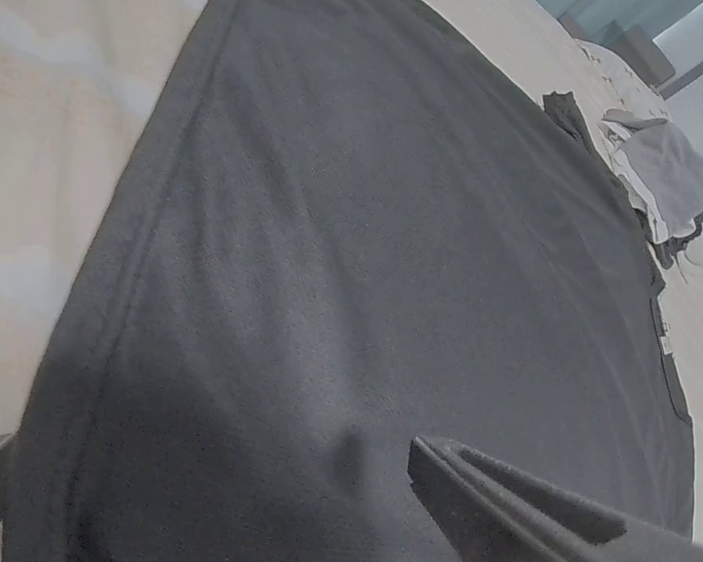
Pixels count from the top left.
(1) Give me the range from the camera to the spot at pixel 307,181. A rough figure will do. Tell me briefly.
Solution: About 164 mm.
(2) What's the camera depth reading for the spot at pixel 451,379? A rough figure will do. Tell me briefly.
Solution: I'd say 188 mm.
(3) From this vantage point, how far off is the spot at pixel 197,469? A rough figure will do. Tell me briefly.
Solution: 107 mm, roughly.
(4) Which sits further from the lens, the spot at pixel 483,366 or the spot at pixel 579,83? Tell me briefly.
Solution: The spot at pixel 579,83 lies farther out.
